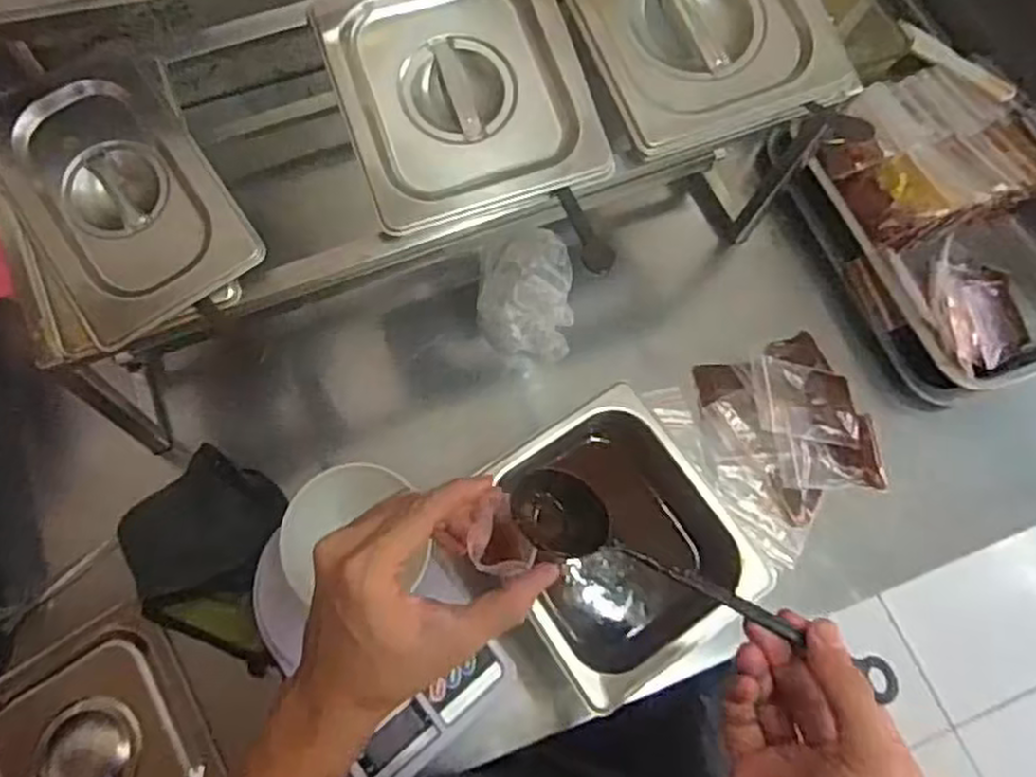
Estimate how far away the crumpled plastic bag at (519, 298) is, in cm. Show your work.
Edges: (525, 228), (525, 368)
Physical size ≈ 12.5 cm
Size in pixels = 368 - 228 = 140 px
Focal length ≈ 760 px
Depth = focal length * physical size / size in pixels = 760 * 12.5 / 140 = 67.9 cm
